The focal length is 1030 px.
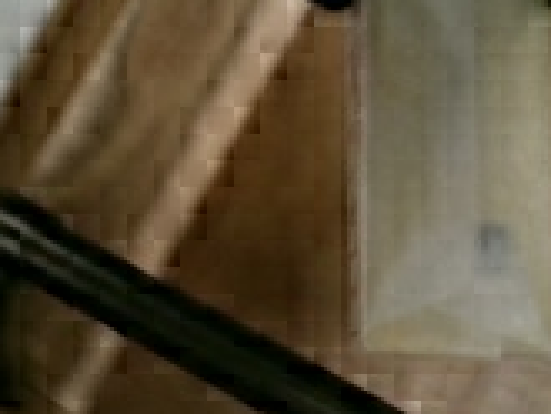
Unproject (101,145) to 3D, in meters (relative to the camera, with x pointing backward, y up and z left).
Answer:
(-0.407, 0.024, 0.069)

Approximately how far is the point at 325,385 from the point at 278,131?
0.124m

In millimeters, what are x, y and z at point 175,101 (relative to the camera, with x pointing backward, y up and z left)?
(-407, 41, 39)

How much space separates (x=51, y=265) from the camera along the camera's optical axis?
1.046 ft

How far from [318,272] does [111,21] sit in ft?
0.433

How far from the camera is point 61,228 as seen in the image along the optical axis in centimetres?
32.5

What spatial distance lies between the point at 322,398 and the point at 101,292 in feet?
0.247

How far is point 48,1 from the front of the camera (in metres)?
0.436

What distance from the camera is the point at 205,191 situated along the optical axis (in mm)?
398

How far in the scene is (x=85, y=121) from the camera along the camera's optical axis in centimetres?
40.9

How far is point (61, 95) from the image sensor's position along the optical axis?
41.3 cm

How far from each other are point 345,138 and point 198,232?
6.7cm

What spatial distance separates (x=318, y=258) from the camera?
38.7 cm

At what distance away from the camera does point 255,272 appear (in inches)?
15.30

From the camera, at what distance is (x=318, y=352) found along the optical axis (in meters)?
0.378

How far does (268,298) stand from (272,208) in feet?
0.114

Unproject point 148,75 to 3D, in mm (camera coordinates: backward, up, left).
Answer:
(-410, 52, 50)

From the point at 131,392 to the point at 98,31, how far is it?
0.145 m
